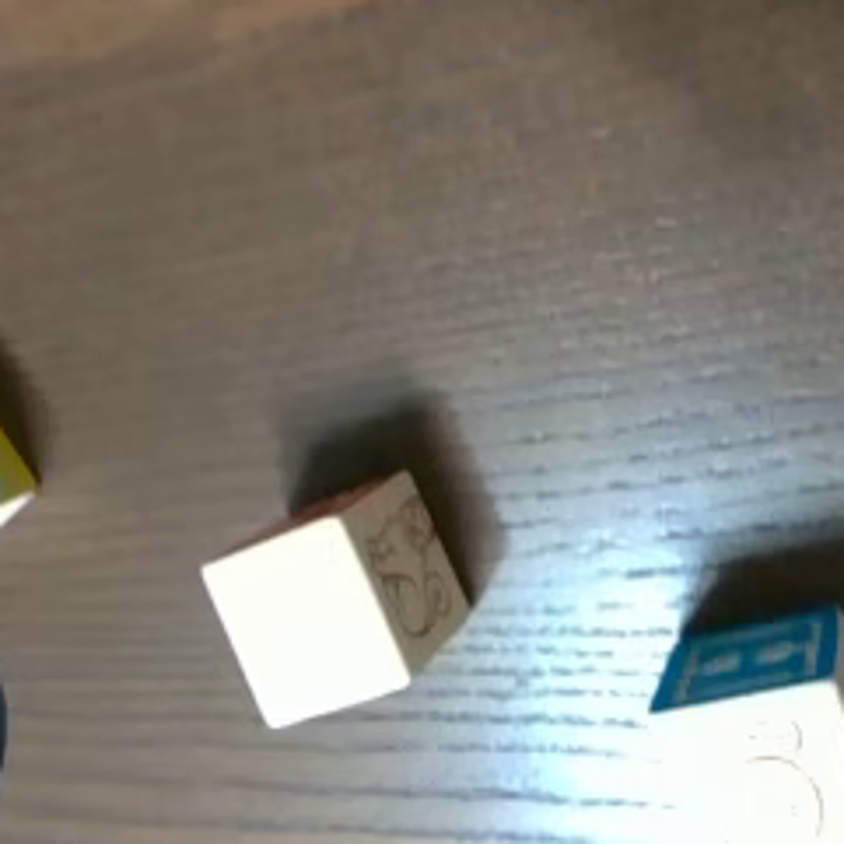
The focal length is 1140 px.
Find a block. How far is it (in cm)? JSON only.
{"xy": [334, 593], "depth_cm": 18.7}
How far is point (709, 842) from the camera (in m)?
0.172
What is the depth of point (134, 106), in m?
0.222
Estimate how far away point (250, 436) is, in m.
0.223
